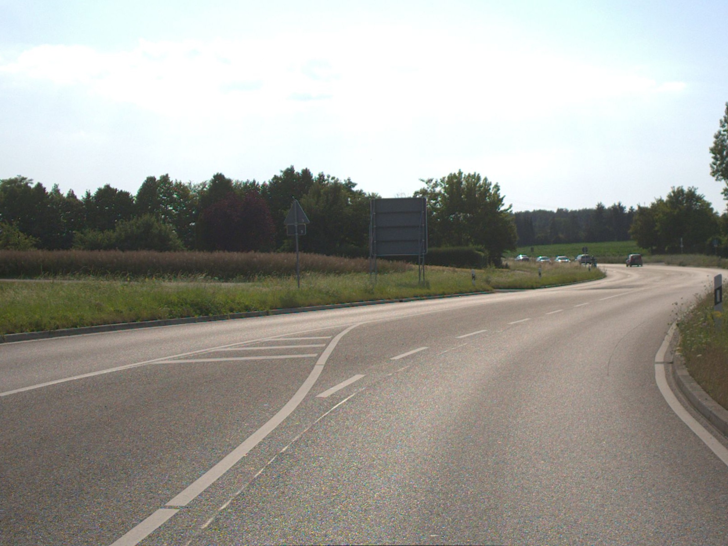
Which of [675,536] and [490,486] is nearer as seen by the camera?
[675,536]

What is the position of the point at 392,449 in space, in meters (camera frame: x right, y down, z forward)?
(0.23, 1.37, 12.17)

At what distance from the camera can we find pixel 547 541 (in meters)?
8.38

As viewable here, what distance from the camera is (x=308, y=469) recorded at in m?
11.0

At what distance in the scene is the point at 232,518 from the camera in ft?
29.5

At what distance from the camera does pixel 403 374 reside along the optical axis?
19.7 metres

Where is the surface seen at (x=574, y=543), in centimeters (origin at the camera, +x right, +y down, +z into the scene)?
(113, 143, 831)

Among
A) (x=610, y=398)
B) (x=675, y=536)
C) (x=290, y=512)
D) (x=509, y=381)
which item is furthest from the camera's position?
(x=509, y=381)

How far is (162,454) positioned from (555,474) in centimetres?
296

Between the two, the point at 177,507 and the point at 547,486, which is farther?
the point at 547,486

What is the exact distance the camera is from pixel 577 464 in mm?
11456

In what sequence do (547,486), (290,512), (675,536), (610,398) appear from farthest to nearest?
(610,398)
(547,486)
(290,512)
(675,536)

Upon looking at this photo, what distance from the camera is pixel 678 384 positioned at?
60.1ft

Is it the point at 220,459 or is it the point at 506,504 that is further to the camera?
the point at 220,459

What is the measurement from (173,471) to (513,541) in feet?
10.3

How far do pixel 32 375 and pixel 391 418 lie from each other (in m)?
6.23

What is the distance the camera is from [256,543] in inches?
325

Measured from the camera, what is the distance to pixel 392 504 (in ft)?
31.0

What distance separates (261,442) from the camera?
12.5m

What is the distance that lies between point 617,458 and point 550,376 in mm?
7729

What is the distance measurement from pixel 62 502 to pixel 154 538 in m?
1.25

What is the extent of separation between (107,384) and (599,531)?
32.6 ft

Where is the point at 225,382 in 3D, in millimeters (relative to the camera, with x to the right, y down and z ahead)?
(-1599, 1262, 18082)
